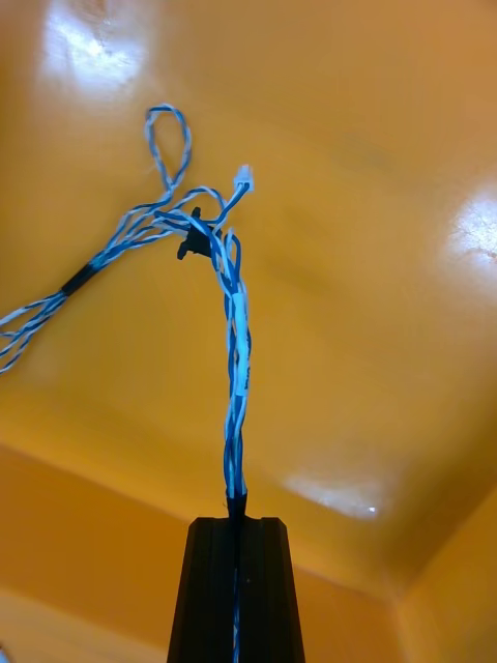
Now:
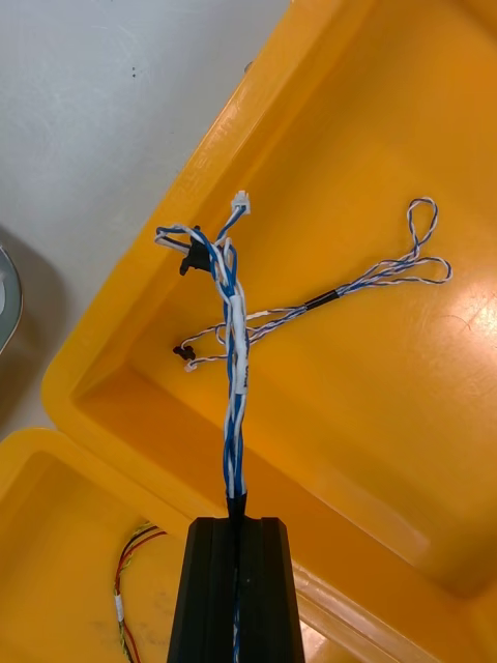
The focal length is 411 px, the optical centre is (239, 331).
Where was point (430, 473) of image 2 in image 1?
[296, 466]
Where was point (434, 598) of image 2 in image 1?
[338, 609]
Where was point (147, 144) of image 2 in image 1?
out of view
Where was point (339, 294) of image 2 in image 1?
[97, 267]
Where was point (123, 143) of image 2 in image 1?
out of view
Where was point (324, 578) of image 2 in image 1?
[137, 637]
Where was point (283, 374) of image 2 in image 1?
[73, 380]
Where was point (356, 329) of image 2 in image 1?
[139, 307]
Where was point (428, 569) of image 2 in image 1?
[332, 573]
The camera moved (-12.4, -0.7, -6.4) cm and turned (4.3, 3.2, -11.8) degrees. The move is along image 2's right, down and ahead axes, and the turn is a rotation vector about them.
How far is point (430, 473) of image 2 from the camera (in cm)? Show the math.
Match in image 1: (296, 466)
Lens distortion: small
Without the rotation = (296, 466) rotated by (-4.3, -3.2, 11.8) degrees = (242, 507)
Shift in x = 242 - 430 = -188 px
Pixels from centre = 242 - 239 = 3 px
Depth = (focal length * move right - pixels from centre * move ahead) / shift = (411 * (-12.4) - 3 * (-6.4)) / (-188) = (-5096.4 - (-19.2)) / (-188) = -5077.2 / (-188) = 27.0 cm
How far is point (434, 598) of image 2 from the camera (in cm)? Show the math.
Match in image 1: (338, 609)
Lens distortion: small
Without the rotation = (338, 609) rotated by (-4.3, -3.2, 11.8) degrees = (254, 667)
Shift in x = 254 - 434 = -180 px
Pixels from centre = 254 - 239 = 15 px
Depth = (focal length * move right - pixels from centre * move ahead) / shift = (411 * (-12.4) - 15 * (-6.4)) / (-180) = (-5096.4 - (-96)) / (-180) = -5000.4 / (-180) = 27.8 cm
